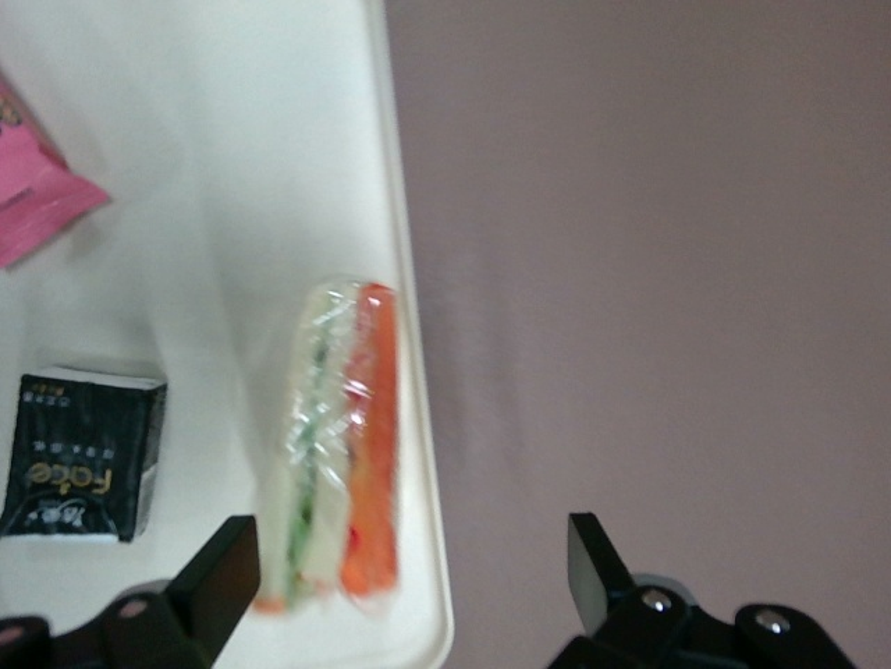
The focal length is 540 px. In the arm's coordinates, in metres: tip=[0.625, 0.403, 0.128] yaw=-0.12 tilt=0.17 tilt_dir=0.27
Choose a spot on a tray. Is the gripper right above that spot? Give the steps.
Tray: pixel (209, 181)
Where the gripper would land: (398, 430)
Offset right in the picture: about -0.086 m
Offset up in the picture: about 0.123 m
Picture right, in the arm's axes = (cos(yaw), sin(yaw)) = (cos(-0.12), sin(-0.12)) = (0.993, -0.120)
Picture up, in the arm's axes = (-sin(yaw), cos(yaw)) = (0.120, 0.993)
Move = offset right * picture right + offset up * picture up = -0.086 * (0.993, -0.120) + 0.123 * (0.120, 0.993) = (-0.071, 0.132) m
Target = tip + move = (0.625, 0.403) + (-0.071, 0.132) = (0.554, 0.535) m
Distance to move = sqrt((-0.071)^2 + 0.132^2) = 0.150 m
Lined up (within 0.02 m)? 0.150 >= 0.02, so no
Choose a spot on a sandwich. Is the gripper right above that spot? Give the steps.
Sandwich: pixel (341, 446)
Where the gripper would land: (398, 430)
Offset right in the picture: about -0.027 m
Offset up in the picture: about -0.002 m
Picture right, in the arm's axes = (cos(yaw), sin(yaw)) = (cos(-0.12), sin(-0.12)) = (0.993, -0.120)
Picture up, in the arm's axes = (-sin(yaw), cos(yaw)) = (0.120, 0.993)
Move = offset right * picture right + offset up * picture up = -0.027 * (0.993, -0.120) + (-0.002) * (0.120, 0.993) = (-0.027, 0.001) m
Target = tip + move = (0.625, 0.403) + (-0.027, 0.001) = (0.598, 0.404) m
Distance to move = sqrt((-0.027)^2 + 0.001^2) = 0.027 m
Lined up (within 0.02 m)? 0.027 >= 0.02, so no
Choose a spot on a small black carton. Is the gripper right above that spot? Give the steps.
Small black carton: pixel (84, 453)
Where the gripper would land: (398, 430)
Offset right in the picture: about -0.136 m
Offset up in the picture: about 0.002 m
Picture right, in the arm's axes = (cos(yaw), sin(yaw)) = (cos(-0.12), sin(-0.12)) = (0.993, -0.120)
Picture up, in the arm's axes = (-sin(yaw), cos(yaw)) = (0.120, 0.993)
Move = offset right * picture right + offset up * picture up = -0.136 * (0.993, -0.120) + 0.002 * (0.120, 0.993) = (-0.135, 0.018) m
Target = tip + move = (0.625, 0.403) + (-0.135, 0.018) = (0.490, 0.421) m
Distance to move = sqrt((-0.135)^2 + 0.018^2) = 0.136 m
Lined up (within 0.02 m)? 0.136 >= 0.02, so no
